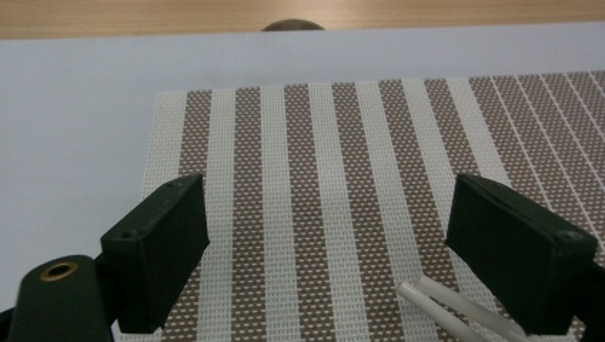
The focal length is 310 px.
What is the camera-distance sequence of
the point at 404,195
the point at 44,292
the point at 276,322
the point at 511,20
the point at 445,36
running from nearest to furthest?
the point at 44,292 < the point at 276,322 < the point at 404,195 < the point at 445,36 < the point at 511,20

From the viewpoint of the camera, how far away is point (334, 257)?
4.43 inches

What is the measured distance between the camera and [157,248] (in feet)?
0.218

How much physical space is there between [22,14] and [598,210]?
32.8cm

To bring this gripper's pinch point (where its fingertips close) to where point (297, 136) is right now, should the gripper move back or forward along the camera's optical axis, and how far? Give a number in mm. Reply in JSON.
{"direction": "forward", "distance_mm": 23}

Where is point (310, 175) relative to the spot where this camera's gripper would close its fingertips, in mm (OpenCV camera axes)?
(-5, -6, 15)

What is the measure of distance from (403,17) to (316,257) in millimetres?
171

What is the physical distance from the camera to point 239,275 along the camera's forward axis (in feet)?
0.358

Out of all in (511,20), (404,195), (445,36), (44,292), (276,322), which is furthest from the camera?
(511,20)

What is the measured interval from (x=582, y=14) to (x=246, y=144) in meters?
0.236

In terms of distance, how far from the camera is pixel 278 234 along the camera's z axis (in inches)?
4.57

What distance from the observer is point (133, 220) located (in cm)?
6.7

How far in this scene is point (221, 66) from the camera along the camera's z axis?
0.154 m

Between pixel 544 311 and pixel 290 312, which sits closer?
pixel 544 311

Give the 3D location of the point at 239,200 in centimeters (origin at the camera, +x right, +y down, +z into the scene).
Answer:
(-2.4, 1.1, 12.2)

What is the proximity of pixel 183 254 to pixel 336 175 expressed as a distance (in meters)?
0.069

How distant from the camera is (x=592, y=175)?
12.8 centimetres

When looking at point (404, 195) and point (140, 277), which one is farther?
point (404, 195)

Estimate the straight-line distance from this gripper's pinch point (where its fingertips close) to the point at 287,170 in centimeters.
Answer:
2.3

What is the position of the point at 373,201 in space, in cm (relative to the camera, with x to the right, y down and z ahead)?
(2.8, 1.2, 12.2)

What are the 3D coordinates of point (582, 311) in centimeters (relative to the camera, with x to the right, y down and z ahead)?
(5.6, 2.8, 6.2)

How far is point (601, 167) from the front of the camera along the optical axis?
13.0 cm

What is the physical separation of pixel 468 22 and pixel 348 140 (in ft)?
0.448

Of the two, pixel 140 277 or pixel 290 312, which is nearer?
pixel 140 277

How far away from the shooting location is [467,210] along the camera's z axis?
0.274 feet

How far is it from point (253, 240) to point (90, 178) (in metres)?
0.073

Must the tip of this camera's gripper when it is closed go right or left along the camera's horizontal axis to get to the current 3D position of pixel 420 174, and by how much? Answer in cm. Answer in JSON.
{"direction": "right", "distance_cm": 4.0}
